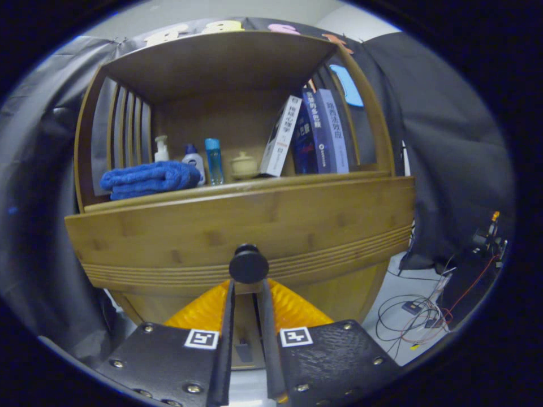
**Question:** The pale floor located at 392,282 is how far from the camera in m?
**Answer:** About 0.853 m

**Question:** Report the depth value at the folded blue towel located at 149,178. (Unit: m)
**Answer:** About 0.253 m

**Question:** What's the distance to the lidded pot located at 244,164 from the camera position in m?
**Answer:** About 0.472 m

